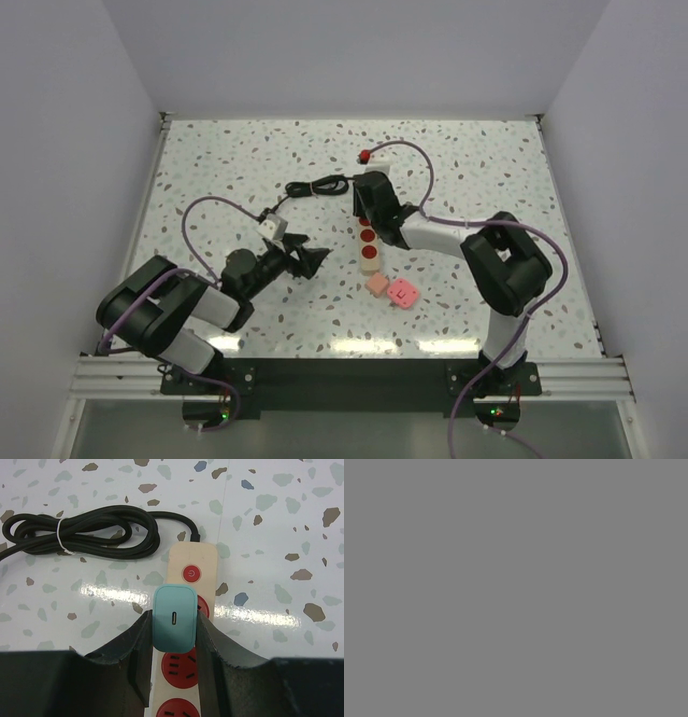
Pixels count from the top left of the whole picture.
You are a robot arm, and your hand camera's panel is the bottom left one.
Which one is more in the foreground, the red switch near (191, 573) or the spot at (80, 555)? the red switch near (191, 573)
Now find how far the spot at (171, 503) is from the red switch near (191, 573). 0.095 m
Of the two, the spot at (194, 650) and the spot at (286, 522), which one is farther back? the spot at (286, 522)
How far is the spot at (164, 478) from where the picture was taken? 0.241 m
How far is the spot at (171, 503) from me, looking through this camera? 0.235 m
Camera-to-spot at (123, 482) range? 0.245 m
Estimate depth: the spot at (55, 618). 0.226 m
